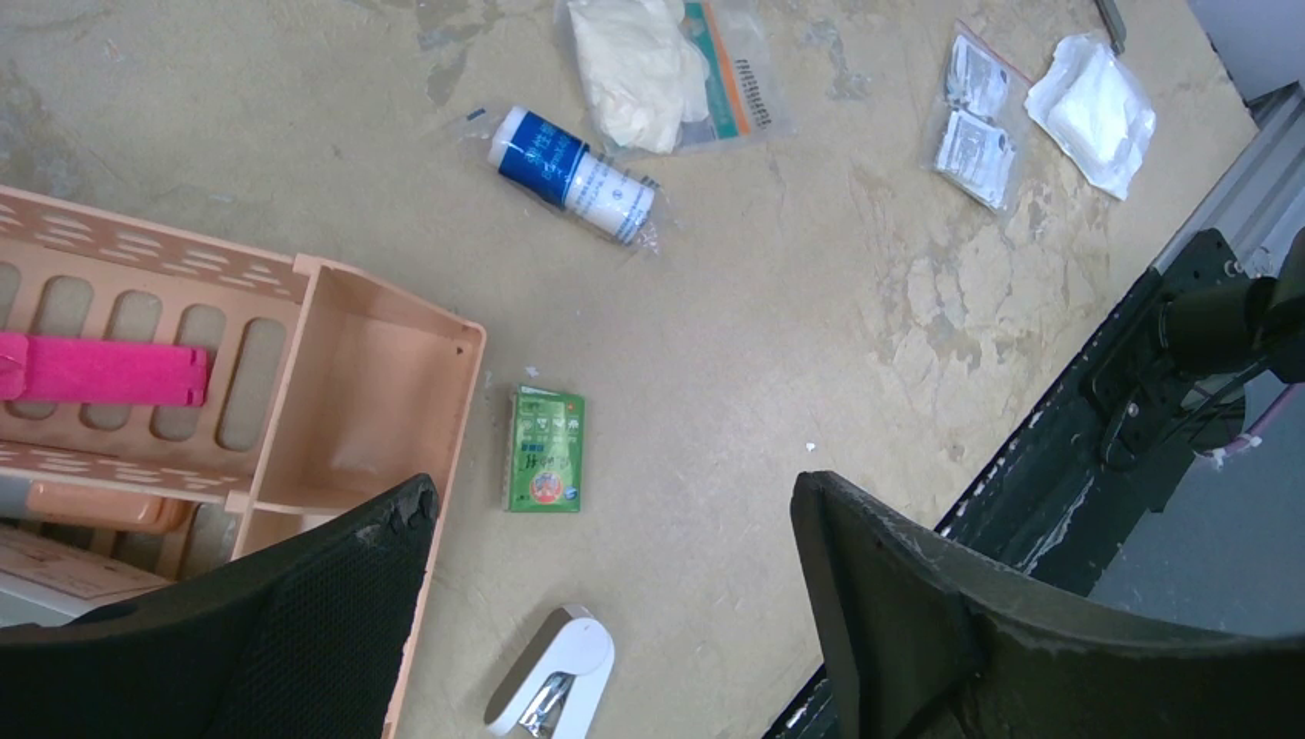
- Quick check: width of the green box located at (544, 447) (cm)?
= 3.4
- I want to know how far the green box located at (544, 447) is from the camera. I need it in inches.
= 12.3
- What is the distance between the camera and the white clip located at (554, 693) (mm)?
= 298
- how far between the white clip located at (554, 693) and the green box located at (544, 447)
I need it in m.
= 0.111
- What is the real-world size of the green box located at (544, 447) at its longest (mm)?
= 56
